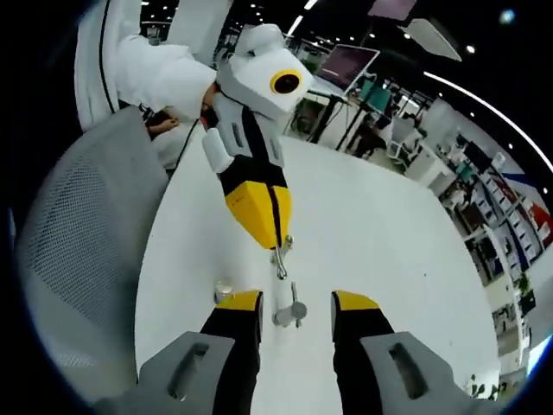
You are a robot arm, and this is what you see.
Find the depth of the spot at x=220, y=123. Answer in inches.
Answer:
roughly 4.6 in
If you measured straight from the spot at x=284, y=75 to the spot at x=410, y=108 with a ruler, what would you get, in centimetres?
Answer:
roughly 586.3 cm
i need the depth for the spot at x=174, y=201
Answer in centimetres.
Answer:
roughly 27.3 cm
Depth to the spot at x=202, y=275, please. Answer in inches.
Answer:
roughly 8.5 in
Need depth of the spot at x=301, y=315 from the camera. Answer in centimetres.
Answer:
roughly 16.4 cm
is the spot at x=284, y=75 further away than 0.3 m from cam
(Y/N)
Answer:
N
